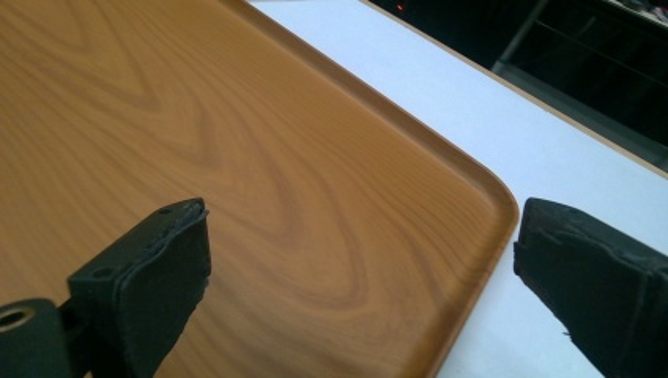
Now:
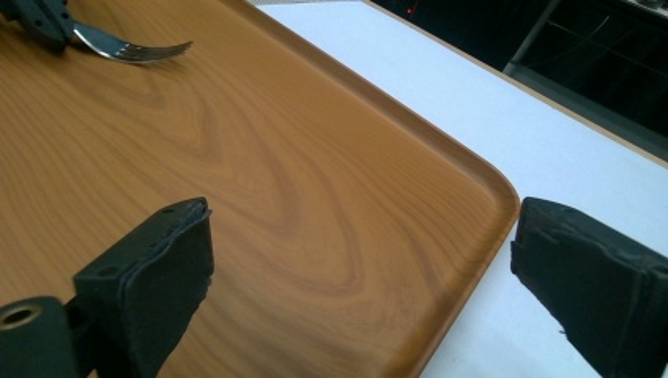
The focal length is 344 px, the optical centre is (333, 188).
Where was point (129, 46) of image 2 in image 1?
moved
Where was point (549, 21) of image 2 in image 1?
[537, 21]
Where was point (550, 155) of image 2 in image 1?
[544, 158]
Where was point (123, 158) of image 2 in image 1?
[118, 165]
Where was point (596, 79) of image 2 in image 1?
[581, 79]
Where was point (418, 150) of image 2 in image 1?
[417, 155]
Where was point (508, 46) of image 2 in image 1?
[496, 45]
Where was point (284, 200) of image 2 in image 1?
[285, 209]
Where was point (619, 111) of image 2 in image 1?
[603, 110]
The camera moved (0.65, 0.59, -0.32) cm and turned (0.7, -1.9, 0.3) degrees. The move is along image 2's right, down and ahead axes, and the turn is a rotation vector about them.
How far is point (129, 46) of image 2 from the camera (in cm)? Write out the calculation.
Same point in image 1: it moved, so can't triangulate
Depth by eye ≈ 21.1 cm
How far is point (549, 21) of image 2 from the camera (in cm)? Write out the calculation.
Same point in image 1: (537, 21)
Lens distortion: small
Corrected for the turn = (537, 21) rotated by (-0.7, 1.9, -0.3) degrees = (551, 22)
Disparity in x = 551 − 549 = 2 px, too small to triangulate
Depth by eye ≈ 141.9 cm
